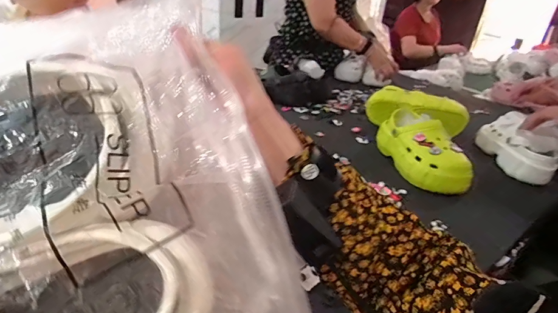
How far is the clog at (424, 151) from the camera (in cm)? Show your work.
Edge pixels: (391, 114), (462, 193)
Real size ≈ 24.8 cm
Apparent size = √((462 − 391)² + (193 − 114)²) = 106 px
Focal length ≈ 340 px
Distance = focal length × real size / apparent size = 340 × 24.8 / 106 = 79.5 cm
